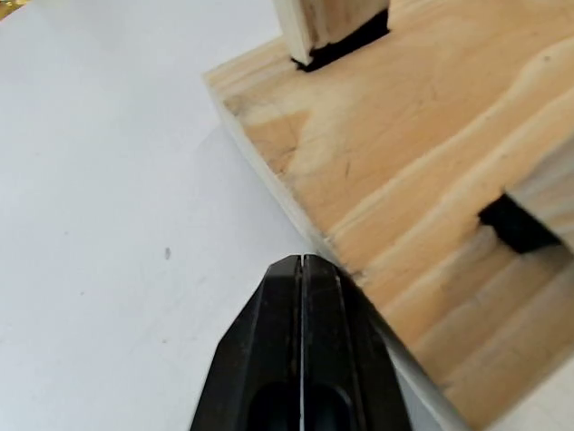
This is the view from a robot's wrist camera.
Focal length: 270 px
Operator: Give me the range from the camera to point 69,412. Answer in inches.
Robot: 3.8
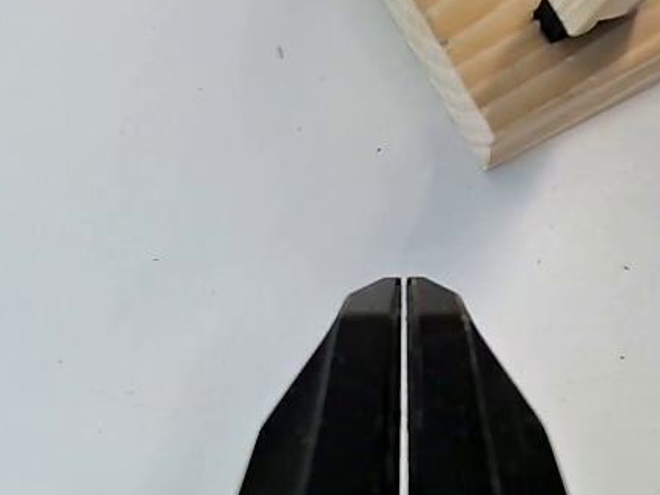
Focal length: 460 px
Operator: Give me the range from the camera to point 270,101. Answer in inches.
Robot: 6.9
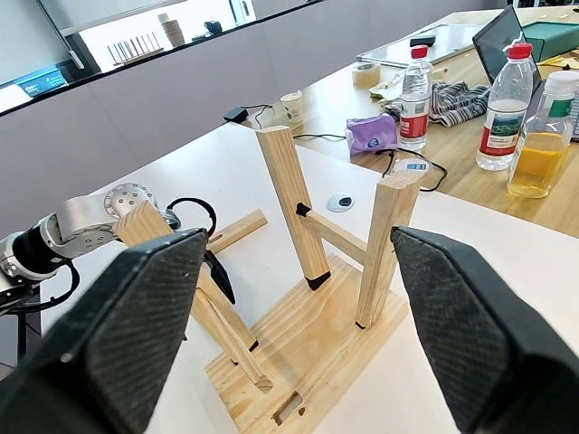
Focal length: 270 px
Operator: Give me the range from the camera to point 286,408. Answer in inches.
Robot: 11.9
